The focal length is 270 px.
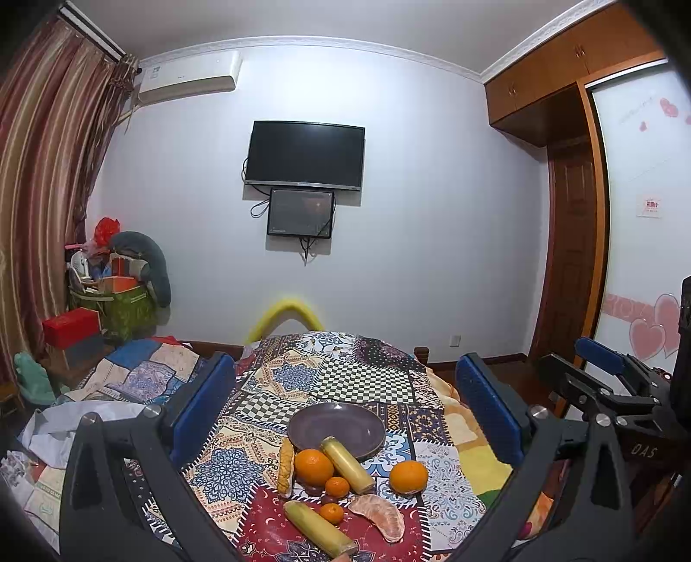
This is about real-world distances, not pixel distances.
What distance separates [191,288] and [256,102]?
1341mm

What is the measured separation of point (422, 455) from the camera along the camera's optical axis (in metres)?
0.397

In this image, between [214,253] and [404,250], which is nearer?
[214,253]

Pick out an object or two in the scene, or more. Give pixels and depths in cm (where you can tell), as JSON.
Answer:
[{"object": "peeled citrus segment", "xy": [380, 514]}, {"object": "green bin", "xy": [116, 302]}, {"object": "cloth-covered table", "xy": [358, 381], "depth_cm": 71.5}, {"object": "empty dark purple plate", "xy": [336, 427], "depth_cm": 48.8}, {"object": "corn cob", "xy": [285, 465], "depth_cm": 31.5}]

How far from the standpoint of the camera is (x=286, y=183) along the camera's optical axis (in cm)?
149.9

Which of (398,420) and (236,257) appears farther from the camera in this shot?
(236,257)

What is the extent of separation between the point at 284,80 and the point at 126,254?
5.210 feet

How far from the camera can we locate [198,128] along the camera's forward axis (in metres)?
1.412

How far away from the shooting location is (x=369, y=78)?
1513 millimetres

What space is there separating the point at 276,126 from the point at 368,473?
5.706ft

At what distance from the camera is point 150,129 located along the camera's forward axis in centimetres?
134.1

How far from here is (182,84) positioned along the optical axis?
4.020 feet

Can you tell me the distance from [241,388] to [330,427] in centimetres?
25.0

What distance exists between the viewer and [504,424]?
0.222ft

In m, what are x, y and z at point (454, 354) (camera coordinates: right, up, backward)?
(0.865, -0.603, -1.945)

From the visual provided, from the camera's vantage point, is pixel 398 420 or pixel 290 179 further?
pixel 290 179

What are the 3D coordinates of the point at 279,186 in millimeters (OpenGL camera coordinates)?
(-406, 556, -1511)

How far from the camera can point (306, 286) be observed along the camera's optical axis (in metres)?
1.684
